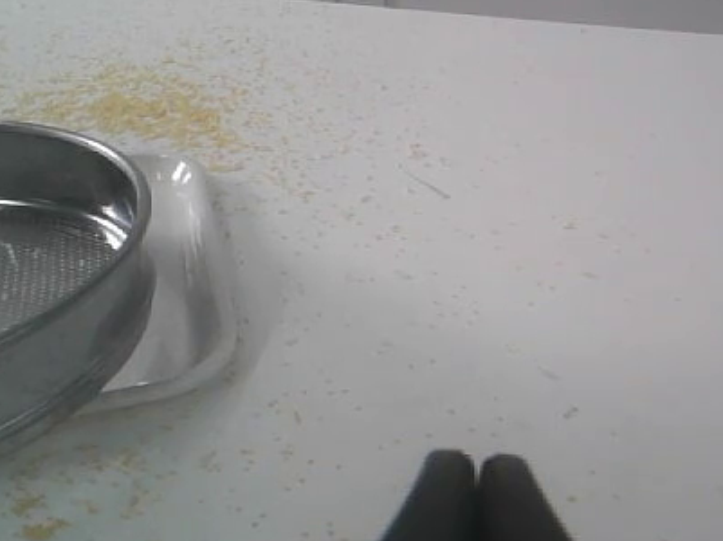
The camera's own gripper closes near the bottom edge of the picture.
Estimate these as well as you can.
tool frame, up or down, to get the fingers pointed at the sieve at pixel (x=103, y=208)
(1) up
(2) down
(2)
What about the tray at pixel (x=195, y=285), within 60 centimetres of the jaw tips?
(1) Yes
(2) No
(1)
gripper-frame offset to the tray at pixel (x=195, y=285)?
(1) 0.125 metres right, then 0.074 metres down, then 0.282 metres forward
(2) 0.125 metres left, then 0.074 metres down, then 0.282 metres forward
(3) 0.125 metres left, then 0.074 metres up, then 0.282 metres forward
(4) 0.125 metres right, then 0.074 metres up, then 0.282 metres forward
(2)
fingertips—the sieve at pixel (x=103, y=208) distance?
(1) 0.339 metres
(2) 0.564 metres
(1)
